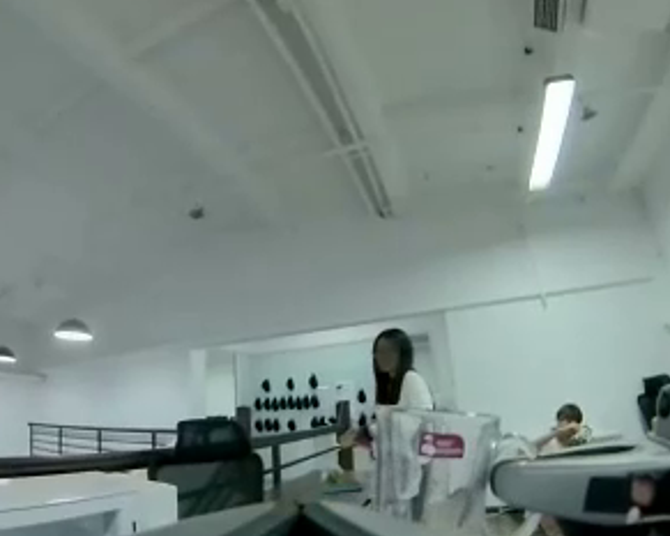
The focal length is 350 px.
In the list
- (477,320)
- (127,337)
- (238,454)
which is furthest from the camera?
(127,337)

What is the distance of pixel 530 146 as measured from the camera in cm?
307.6

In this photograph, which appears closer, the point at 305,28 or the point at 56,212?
the point at 305,28

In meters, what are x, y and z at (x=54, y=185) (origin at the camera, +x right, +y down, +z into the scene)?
(-3.004, -1.026, 3.126)

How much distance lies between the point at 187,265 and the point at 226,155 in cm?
220.0

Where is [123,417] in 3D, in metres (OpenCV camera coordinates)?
(-3.537, 2.409, 4.783)

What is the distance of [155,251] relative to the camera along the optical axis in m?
4.756

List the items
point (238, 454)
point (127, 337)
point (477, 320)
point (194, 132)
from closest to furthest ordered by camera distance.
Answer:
point (238, 454), point (194, 132), point (477, 320), point (127, 337)

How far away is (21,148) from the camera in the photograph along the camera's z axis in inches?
101.59

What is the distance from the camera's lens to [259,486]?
1.286 metres

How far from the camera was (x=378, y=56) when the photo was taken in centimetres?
244.1

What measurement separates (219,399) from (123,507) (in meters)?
5.237

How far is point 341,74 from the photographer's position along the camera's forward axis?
8.006ft

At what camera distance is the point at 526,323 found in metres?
3.440

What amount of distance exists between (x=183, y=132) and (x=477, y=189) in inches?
125.30

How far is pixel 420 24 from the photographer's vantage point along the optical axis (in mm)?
2193

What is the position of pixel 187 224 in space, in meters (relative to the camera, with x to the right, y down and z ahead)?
(-1.882, -0.607, 4.276)

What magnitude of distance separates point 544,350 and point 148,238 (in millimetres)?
5026

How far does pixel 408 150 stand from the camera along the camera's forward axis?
11.204ft

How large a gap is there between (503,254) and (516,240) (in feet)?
0.736

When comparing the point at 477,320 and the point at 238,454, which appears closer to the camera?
the point at 238,454

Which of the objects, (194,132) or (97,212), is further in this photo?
(97,212)

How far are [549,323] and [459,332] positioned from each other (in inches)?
37.94
